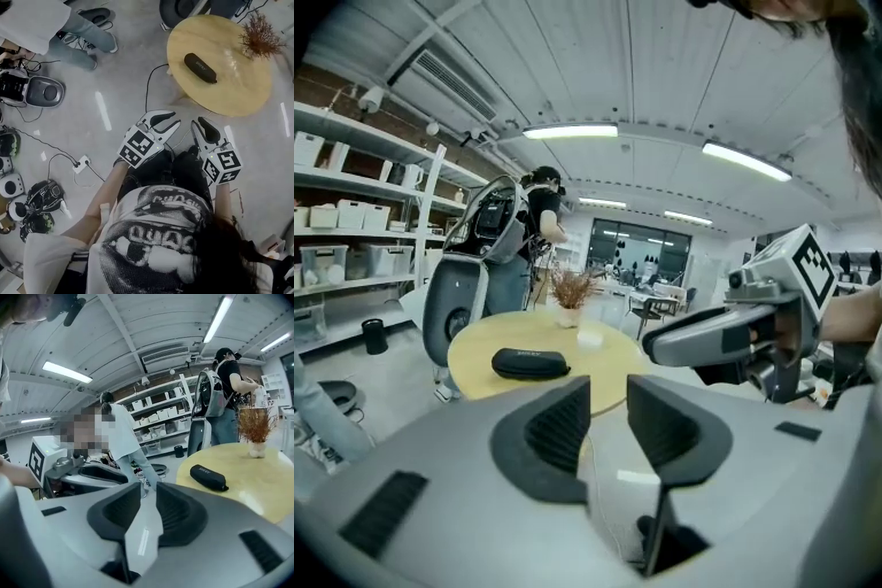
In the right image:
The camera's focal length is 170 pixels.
Estimate, in the real 3D scene, the distance from the spot at (523, 229) to the case at (532, 364). Roughly is fine.
=> 58 cm
Which of the case at (532, 364) and the spot at (700, 283) is the camera farther from?
=> the spot at (700, 283)
What depth does the camera see the spot at (695, 271) at? Roughly is fine.
=> 457 cm
